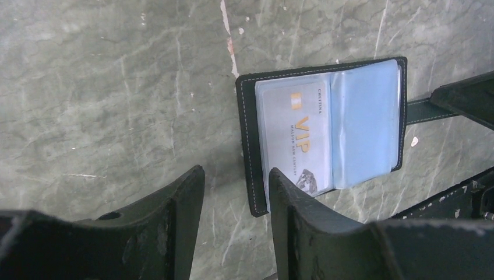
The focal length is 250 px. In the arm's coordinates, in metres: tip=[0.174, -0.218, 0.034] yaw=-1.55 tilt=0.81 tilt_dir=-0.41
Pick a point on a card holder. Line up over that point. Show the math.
Card holder: at (360, 136)
Spot straight below the gripper: (221, 159)
Error right in the image ≈ 0.115 m
Error up in the image ≈ 0.013 m
Image right, in the arm's axes = (cos(yaw), sin(yaw)) = (cos(-1.55), sin(-1.55)) = (0.021, -1.000)
Image up, in the arm's axes = (-sin(yaw), cos(yaw)) = (1.000, 0.021)
Move = error right × image right + error up × image up = 0.115 × (0.021, -1.000) + 0.013 × (1.000, 0.021) = (0.015, -0.115) m
Goal = tip + move = (0.174, -0.218) + (0.015, -0.115) = (0.189, -0.333) m
Length of the move = √(0.015² + (-0.115)²) = 0.116 m
Lined up before the move (within 0.02 m)? 0.116 ≥ 0.02, so no
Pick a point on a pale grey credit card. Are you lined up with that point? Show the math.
Pale grey credit card: at (293, 119)
Spot straight below the gripper: (221, 159)
Error right in the image ≈ 0.051 m
Error up in the image ≈ 0.028 m
Image right, in the arm's axes = (cos(yaw), sin(yaw)) = (cos(-1.55), sin(-1.55)) = (0.021, -1.000)
Image up, in the arm's axes = (-sin(yaw), cos(yaw)) = (1.000, 0.021)
Move = error right × image right + error up × image up = 0.051 × (0.021, -1.000) + 0.028 × (1.000, 0.021) = (0.029, -0.050) m
Goal = tip + move = (0.174, -0.218) + (0.029, -0.050) = (0.203, -0.268) m
Length of the move = √(0.029² + (-0.050)²) = 0.058 m
Lined up (within 0.02 m)? 0.058 ≥ 0.02, so no
